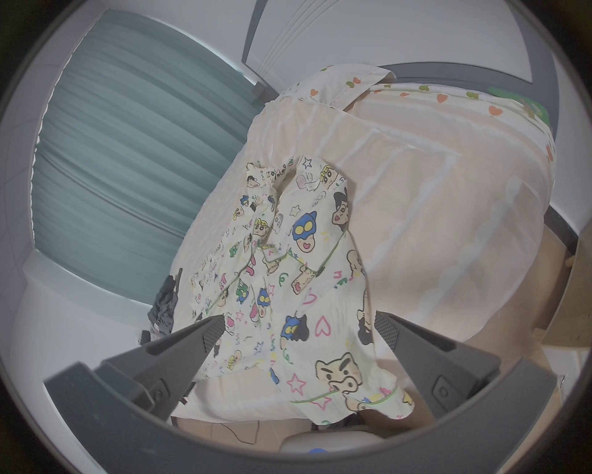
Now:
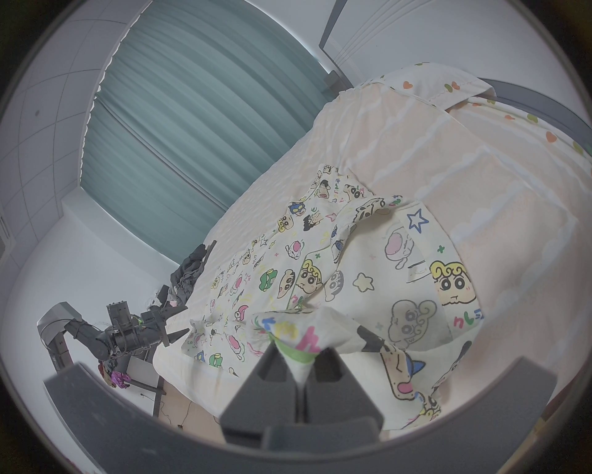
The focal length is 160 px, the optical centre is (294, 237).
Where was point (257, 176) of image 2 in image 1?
[206, 195]
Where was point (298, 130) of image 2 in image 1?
[235, 143]
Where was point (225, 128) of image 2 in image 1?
[165, 156]
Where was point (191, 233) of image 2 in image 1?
[155, 269]
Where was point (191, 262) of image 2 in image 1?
[164, 295]
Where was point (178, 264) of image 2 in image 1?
[150, 304]
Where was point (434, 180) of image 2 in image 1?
[336, 167]
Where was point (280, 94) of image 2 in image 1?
[213, 113]
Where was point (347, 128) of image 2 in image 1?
[271, 140]
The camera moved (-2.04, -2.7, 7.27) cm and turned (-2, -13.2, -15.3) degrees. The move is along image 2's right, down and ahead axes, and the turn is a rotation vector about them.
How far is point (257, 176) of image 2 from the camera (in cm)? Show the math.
In image 1: (206, 195)
Lens distortion: too large to triangulate
Depth ≈ 159.4 cm
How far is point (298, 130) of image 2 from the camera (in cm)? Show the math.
In image 1: (235, 143)
Lens distortion: too large to triangulate
Depth ≈ 134.2 cm
